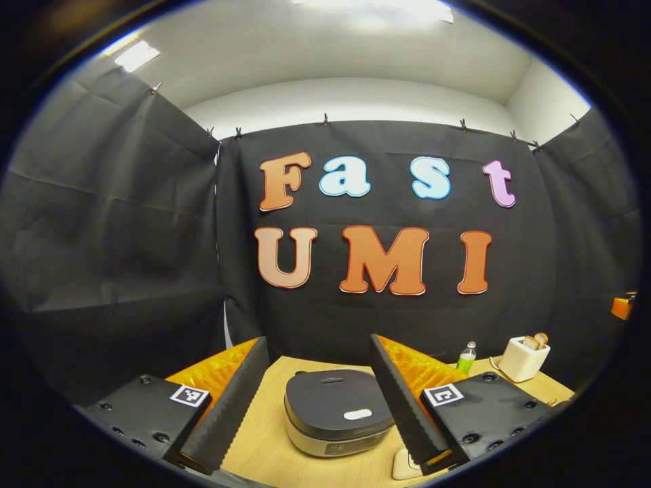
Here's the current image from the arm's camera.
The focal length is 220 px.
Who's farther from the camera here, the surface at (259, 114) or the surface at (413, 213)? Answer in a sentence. Of the surface at (259, 114) and the surface at (413, 213), the more distant from the viewpoint is the surface at (259, 114).
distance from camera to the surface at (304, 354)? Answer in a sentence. The surface at (304, 354) is at a depth of 907 millimetres.
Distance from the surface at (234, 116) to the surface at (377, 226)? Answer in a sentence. In the real scene, the surface at (377, 226) and the surface at (234, 116) are separated by 1183 millimetres, point to point.
